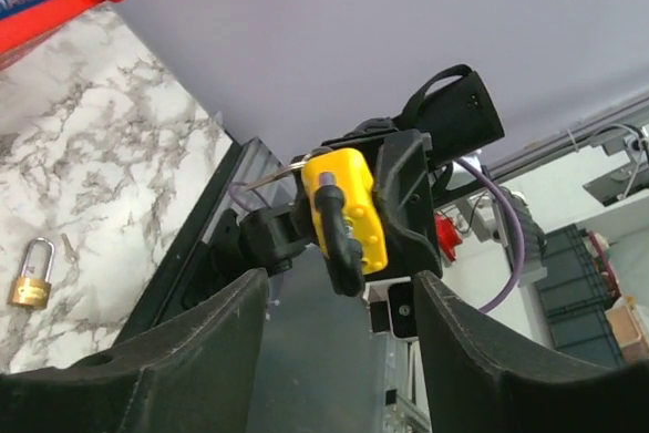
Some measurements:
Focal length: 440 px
The lateral shift required before the jaws line up with the padlock near (30, 291) is 11.9 in left.
Counting only the direction the gripper points, the padlock near (30, 291) is ahead of the jaw tips by 5.0 in.
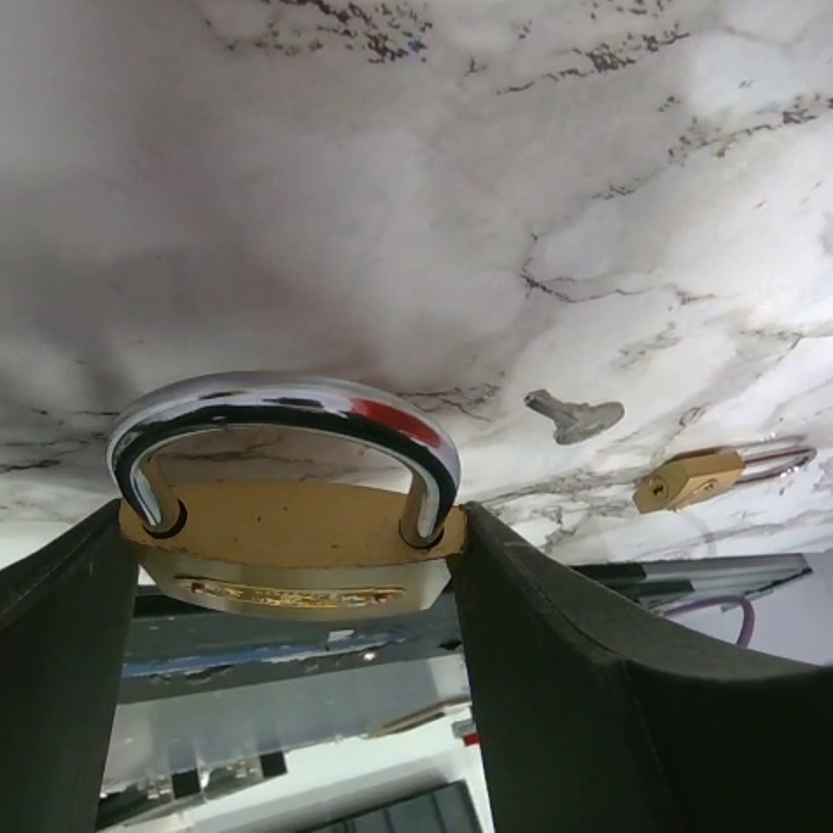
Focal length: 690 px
The lateral shift required before the jaws line up with the padlock near (265, 548) is 0.2 in left.
